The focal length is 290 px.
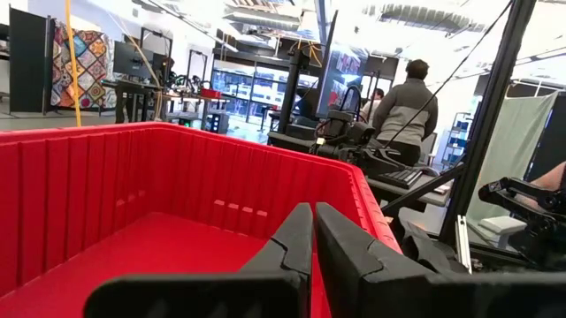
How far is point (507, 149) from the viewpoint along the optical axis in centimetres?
319.2

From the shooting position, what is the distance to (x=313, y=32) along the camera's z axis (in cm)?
608.0

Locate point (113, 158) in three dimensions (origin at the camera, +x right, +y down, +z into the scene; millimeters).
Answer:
(-289, -6, 478)

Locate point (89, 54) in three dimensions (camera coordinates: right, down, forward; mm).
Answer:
(-3856, -2134, 5579)

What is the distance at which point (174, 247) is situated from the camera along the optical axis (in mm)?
522

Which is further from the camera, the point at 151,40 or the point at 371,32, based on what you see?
the point at 371,32

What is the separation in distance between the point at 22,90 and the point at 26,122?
0.804 m

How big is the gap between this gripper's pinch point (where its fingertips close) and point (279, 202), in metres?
0.494

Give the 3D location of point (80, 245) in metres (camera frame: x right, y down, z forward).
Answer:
(-0.321, 0.129, 0.442)

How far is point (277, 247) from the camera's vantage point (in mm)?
70

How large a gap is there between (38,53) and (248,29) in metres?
3.910

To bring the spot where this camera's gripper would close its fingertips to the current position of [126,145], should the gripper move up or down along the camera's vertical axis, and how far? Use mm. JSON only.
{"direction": "up", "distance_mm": 49}

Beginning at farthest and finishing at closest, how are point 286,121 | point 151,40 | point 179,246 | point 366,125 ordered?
point 151,40 > point 286,121 > point 366,125 > point 179,246

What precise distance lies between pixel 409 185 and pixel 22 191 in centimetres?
111.3

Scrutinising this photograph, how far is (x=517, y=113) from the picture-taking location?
10.581ft

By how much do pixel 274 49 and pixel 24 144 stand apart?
663.5 centimetres

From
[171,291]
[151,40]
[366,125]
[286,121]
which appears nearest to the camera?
[171,291]

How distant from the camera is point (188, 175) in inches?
24.34

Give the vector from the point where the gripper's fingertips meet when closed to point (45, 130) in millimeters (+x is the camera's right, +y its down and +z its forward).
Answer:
(-314, -60, 249)

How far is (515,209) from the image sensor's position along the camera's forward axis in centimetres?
81.0

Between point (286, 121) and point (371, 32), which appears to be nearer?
point (286, 121)

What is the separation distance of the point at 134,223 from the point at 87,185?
162mm

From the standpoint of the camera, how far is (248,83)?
6.376 metres

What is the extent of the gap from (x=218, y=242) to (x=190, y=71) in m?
6.187

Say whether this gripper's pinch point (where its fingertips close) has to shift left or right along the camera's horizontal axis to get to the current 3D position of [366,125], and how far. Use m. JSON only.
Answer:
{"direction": "right", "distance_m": 0.181}

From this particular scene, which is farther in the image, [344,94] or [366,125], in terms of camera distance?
[344,94]

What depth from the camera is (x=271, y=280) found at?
0.036 m
